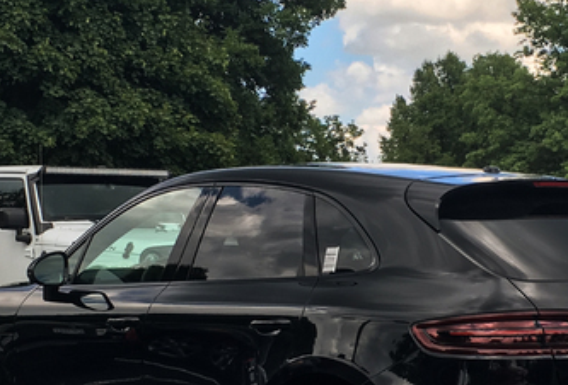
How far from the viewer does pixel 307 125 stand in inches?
1425

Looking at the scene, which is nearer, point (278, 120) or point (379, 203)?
point (379, 203)

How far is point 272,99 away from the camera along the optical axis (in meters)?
35.2

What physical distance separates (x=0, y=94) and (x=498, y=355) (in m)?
21.8

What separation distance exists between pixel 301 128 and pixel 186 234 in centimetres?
3087

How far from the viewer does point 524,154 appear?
4616cm

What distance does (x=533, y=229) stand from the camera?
14.3ft

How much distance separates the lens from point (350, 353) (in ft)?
13.8

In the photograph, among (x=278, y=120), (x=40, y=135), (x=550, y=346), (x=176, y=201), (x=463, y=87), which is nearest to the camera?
(x=550, y=346)

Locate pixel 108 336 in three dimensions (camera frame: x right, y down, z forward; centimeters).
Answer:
(-80, 65, 534)

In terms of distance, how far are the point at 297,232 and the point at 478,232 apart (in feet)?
2.71

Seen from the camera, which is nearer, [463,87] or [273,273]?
[273,273]

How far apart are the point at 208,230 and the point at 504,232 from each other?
1.44 meters

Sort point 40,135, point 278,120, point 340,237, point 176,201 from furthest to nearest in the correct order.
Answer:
point 278,120 → point 40,135 → point 176,201 → point 340,237

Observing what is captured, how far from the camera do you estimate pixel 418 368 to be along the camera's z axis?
13.1 ft

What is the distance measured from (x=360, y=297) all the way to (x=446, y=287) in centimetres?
35

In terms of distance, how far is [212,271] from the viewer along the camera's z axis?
503cm

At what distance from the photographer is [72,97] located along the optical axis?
24.5 m

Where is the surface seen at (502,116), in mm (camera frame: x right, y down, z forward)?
(9247, -3215, 49325)

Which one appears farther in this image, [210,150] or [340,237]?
[210,150]

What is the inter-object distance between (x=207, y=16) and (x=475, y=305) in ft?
102

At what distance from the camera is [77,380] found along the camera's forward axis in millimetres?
5494

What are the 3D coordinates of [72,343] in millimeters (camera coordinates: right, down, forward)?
(-996, 712, 5552)
